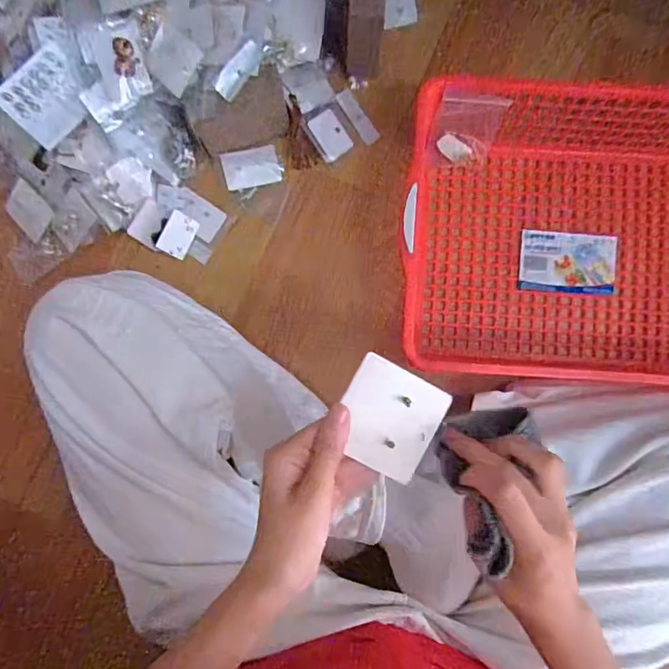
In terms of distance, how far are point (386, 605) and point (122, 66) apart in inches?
22.96

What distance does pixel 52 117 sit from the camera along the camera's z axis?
0.53m

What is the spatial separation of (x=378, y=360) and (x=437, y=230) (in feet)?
0.99

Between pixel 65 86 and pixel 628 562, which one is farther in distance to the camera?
pixel 65 86

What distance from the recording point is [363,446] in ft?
1.07

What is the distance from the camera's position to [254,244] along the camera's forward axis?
586mm

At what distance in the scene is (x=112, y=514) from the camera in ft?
1.37

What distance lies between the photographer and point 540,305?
577 millimetres

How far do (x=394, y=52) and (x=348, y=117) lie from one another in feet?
0.31

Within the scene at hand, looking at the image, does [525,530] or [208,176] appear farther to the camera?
[208,176]

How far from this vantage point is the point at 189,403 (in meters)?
0.40

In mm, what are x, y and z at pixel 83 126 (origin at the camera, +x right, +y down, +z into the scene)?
(-271, -223, 542)

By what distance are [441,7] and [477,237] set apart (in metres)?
0.28

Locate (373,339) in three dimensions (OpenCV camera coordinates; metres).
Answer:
(0.045, 0.007, 0.574)

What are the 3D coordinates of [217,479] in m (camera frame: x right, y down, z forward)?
(-0.100, 0.125, 0.412)

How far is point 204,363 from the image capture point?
412 mm

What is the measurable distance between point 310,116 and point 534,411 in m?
0.41

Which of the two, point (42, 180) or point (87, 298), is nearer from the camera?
point (87, 298)

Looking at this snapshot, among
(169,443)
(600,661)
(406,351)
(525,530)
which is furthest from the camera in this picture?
(406,351)

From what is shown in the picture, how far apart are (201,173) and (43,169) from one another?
0.18 meters

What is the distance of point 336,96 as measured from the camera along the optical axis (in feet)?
1.96

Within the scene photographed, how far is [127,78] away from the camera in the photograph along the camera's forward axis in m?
0.52

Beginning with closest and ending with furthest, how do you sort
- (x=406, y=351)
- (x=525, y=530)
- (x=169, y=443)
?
(x=525, y=530) < (x=169, y=443) < (x=406, y=351)
